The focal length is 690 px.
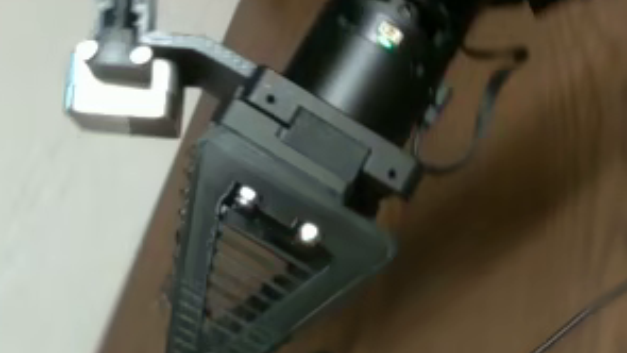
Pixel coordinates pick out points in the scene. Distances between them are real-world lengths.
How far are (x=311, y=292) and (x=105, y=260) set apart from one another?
0.612 meters

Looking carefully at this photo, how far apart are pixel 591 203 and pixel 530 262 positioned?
0.061 metres

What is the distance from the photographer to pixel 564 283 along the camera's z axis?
48.1 centimetres

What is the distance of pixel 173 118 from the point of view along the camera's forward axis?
0.834ft

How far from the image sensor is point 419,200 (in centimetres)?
60.5

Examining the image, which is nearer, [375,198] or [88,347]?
[375,198]

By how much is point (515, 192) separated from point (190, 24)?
0.569 m

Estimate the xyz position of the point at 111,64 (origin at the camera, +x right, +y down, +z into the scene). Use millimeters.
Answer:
(-71, -38, 243)

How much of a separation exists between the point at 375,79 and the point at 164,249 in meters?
0.573

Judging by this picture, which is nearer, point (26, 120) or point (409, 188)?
point (409, 188)

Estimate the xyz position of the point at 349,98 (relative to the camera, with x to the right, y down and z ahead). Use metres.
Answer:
(0.012, -0.026, 0.241)

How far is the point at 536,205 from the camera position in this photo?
535 mm

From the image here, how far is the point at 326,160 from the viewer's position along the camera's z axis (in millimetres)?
212

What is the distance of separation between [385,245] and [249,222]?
1.56 inches

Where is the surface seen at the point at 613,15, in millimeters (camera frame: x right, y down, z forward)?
(254, -135, 616)

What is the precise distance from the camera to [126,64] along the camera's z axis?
24.3cm

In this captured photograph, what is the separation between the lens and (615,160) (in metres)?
0.522

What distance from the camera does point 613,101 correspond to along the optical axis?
55.7 centimetres

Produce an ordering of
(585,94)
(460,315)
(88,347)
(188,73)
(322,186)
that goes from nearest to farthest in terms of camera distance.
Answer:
(322,186) < (188,73) < (460,315) < (585,94) < (88,347)

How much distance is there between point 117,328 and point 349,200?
22.94 inches

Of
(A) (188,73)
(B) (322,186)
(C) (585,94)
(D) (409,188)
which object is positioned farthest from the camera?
(C) (585,94)

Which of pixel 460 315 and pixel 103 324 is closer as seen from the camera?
pixel 460 315

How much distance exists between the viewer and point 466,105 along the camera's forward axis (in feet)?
2.122
